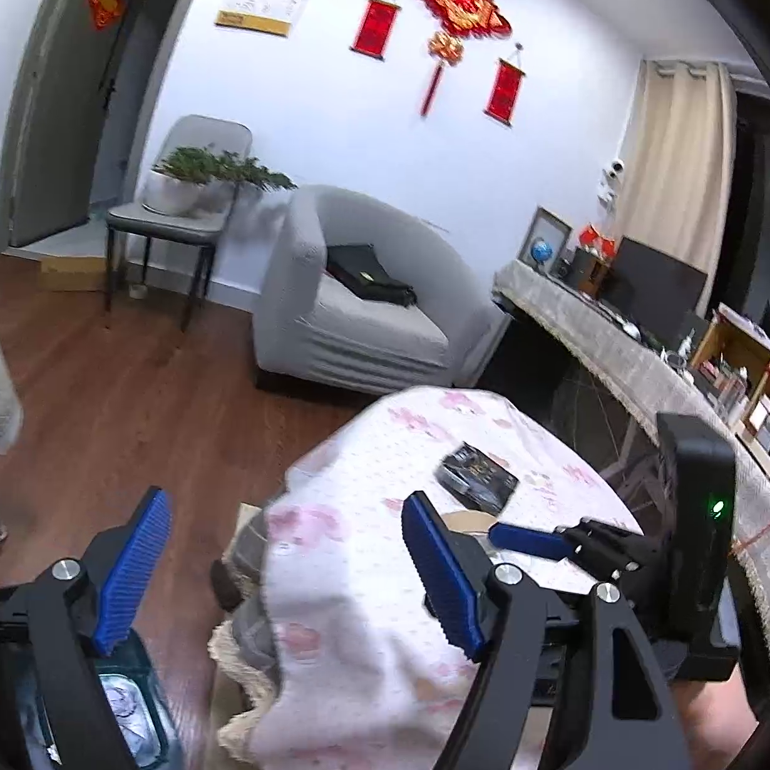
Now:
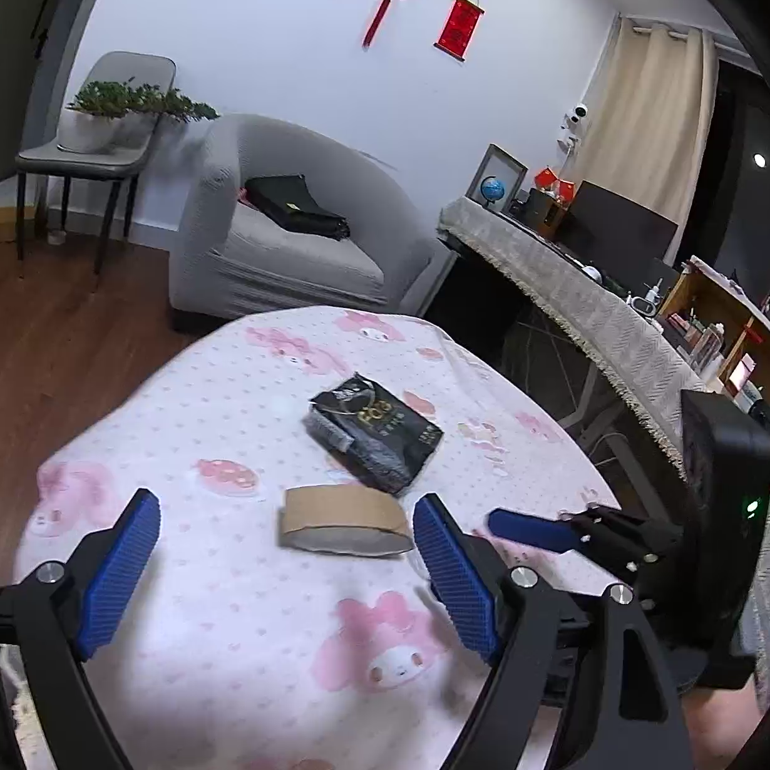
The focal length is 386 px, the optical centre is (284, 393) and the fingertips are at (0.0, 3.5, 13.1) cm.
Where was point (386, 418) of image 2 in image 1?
[486, 472]
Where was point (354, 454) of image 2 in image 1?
[469, 494]
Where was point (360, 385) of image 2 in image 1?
[468, 450]
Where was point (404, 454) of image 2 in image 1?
[498, 494]
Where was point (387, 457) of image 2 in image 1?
[489, 496]
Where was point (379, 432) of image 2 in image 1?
[483, 481]
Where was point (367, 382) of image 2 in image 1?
[472, 448]
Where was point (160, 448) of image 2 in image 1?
[361, 491]
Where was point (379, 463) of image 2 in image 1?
[484, 500]
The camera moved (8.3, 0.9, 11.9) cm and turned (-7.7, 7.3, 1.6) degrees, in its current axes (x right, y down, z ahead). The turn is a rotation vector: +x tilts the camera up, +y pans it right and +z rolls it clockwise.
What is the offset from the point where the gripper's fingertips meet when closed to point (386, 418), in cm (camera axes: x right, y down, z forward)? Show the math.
In image 1: (486, 472)
Lens distortion: too large to triangulate
Depth ≈ 21.7 cm
Right of the camera ≈ 5.9 cm
Down from the camera ≈ 1.4 cm
From the fingertips = (right, down, depth) - fingertips = (5.9, 1.4, 21.7) - (0.0, 3.5, 13.1) = (5.9, -2.1, 8.6) cm
Between the fingers? no
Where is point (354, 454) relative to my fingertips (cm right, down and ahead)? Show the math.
In image 1: (469, 494)
Lens distortion: too large to triangulate
Depth ≈ 20.3 cm
Right of the camera = (x - centre x) · depth / focal length = (354 - 284) · 20.3 / 386 = 3.7 cm
Down from the camera = (y - centre y) · depth / focal length = (454 - 393) · 20.3 / 386 = 3.2 cm
From the fingertips = (right, down, depth) - fingertips = (3.7, 3.2, 20.3) - (0.0, 3.5, 13.1) = (3.7, -0.3, 7.2) cm
Between the fingers? no
